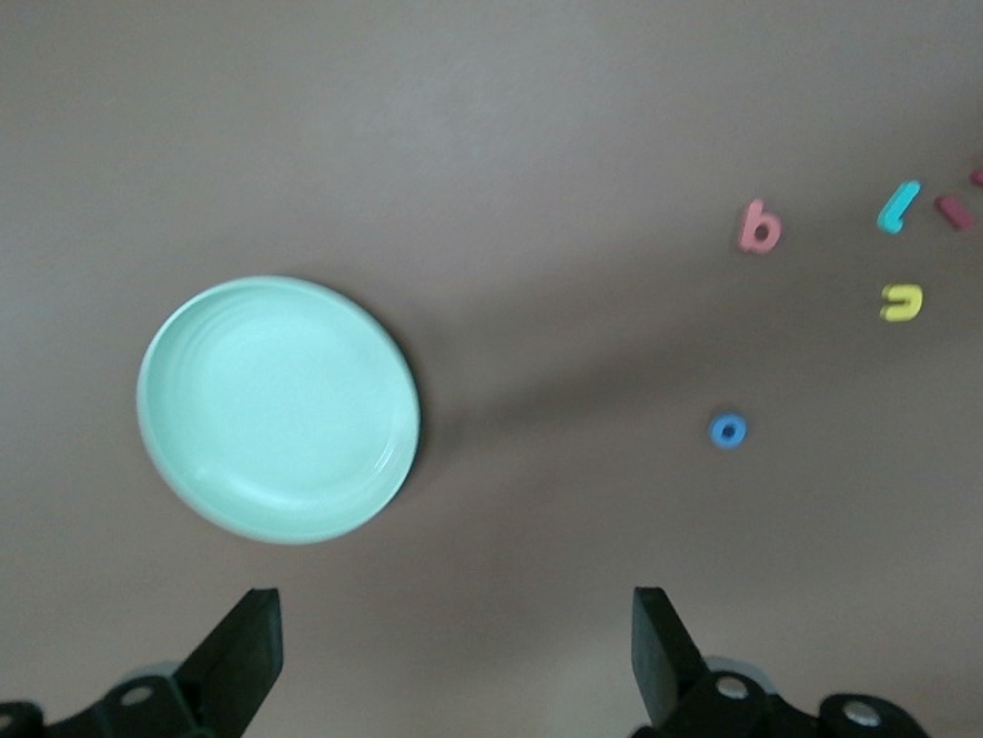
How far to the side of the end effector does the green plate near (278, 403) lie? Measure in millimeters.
Left 151 millimetres.
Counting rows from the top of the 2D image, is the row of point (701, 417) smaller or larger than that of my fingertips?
Smaller.
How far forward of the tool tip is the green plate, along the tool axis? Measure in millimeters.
About 276 millimetres.
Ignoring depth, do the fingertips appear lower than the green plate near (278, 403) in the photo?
Yes.
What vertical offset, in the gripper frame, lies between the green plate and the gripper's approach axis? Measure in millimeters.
Up 18 millimetres.
